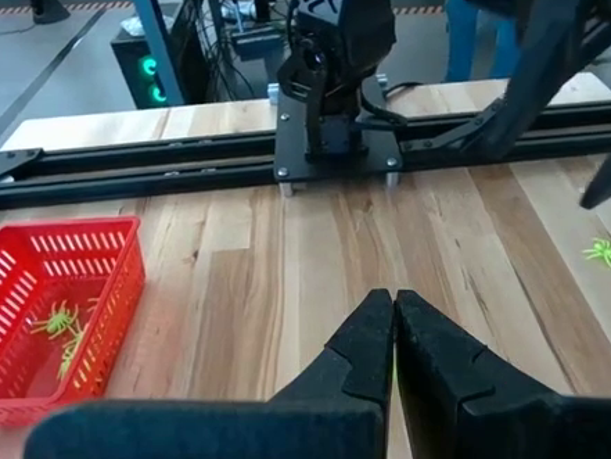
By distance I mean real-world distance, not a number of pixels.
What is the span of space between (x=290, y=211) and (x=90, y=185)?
0.208m

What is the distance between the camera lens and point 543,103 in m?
0.161

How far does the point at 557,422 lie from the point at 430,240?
362 mm

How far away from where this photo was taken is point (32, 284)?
0.393 meters

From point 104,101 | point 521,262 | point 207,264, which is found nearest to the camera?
point 521,262

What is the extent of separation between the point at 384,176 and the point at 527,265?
17.0 centimetres

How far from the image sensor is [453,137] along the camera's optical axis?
44.4 cm

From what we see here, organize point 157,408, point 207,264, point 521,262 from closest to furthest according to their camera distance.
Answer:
point 157,408 < point 521,262 < point 207,264

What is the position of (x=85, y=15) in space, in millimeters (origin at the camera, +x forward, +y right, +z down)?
(3712, -1710, -1669)

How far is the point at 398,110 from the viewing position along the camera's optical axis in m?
0.554

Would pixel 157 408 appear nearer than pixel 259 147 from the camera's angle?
Yes

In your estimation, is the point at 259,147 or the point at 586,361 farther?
the point at 259,147

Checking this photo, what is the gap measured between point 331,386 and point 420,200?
0.384 m

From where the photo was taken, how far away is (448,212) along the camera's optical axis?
16.16 inches

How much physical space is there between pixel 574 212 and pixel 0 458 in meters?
0.474

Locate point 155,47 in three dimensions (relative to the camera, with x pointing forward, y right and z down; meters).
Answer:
(1.435, -0.455, -0.557)

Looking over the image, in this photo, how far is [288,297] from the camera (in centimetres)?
36.2

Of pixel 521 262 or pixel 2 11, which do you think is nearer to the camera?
pixel 521 262

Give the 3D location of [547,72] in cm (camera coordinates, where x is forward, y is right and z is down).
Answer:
(15.1, 8.6, -5.6)

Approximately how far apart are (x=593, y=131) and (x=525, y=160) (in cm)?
8.3

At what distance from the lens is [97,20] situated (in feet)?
11.893

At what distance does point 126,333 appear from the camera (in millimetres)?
357

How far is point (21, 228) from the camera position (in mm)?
377
